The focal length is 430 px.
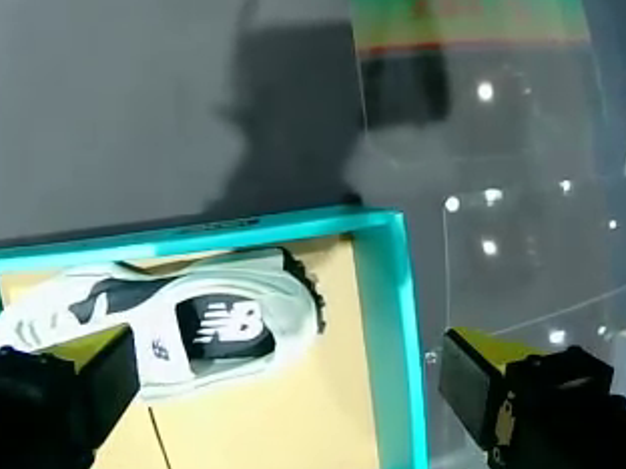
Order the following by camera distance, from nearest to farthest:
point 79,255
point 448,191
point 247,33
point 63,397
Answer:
point 63,397, point 79,255, point 247,33, point 448,191

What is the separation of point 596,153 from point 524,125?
10.8 centimetres

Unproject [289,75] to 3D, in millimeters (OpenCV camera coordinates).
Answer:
(-20, -140, 356)

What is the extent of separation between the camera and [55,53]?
33.3 centimetres

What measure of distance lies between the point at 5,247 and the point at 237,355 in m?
0.26

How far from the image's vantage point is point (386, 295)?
27.5cm

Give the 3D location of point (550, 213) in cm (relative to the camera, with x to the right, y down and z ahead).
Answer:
(24.6, -1.5, 39.2)

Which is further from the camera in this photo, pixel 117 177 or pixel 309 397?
pixel 309 397

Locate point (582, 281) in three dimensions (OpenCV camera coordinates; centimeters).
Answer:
(30.0, 6.2, 40.5)

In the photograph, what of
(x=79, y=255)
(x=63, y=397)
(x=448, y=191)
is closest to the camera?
(x=63, y=397)

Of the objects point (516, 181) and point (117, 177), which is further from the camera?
point (516, 181)

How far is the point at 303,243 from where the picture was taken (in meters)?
0.37

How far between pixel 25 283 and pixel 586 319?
0.60 meters

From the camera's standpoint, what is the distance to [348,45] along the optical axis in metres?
0.36

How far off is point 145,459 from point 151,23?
1.420 feet

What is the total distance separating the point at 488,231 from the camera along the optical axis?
0.39 meters

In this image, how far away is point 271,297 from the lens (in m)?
0.27

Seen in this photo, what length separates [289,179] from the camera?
36.5 cm

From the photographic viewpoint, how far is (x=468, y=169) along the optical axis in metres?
0.38

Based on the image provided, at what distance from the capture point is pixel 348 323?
14.93 inches

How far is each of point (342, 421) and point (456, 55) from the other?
1.220 feet

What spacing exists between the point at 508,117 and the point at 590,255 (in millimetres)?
186
